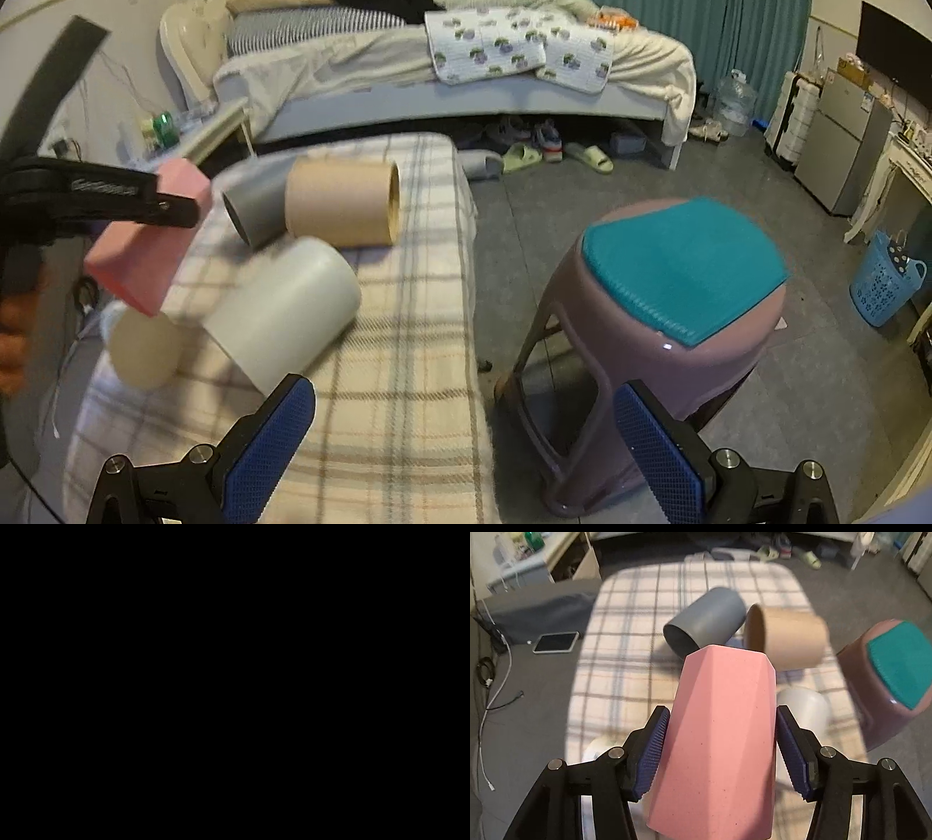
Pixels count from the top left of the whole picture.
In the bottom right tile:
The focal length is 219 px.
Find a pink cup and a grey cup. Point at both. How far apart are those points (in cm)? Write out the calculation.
Pink cup: pixel (721, 745), depth: about 9.1 cm
Grey cup: pixel (705, 628), depth: about 25.1 cm
Gap in the image plane: about 7.3 cm
Depth gap = 25.1 - 9.1 = 16.0 cm
Total distance = sqrt(gap in the image plane^2 + depth gap^2) = sqrt(7.3^2 + 16.0^2) = 17.6 cm
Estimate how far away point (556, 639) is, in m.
0.520
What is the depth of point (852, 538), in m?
1.143
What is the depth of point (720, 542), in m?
1.371
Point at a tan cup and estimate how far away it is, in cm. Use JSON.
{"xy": [789, 639], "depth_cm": 23.6}
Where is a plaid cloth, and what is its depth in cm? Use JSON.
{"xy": [623, 667], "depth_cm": 28.4}
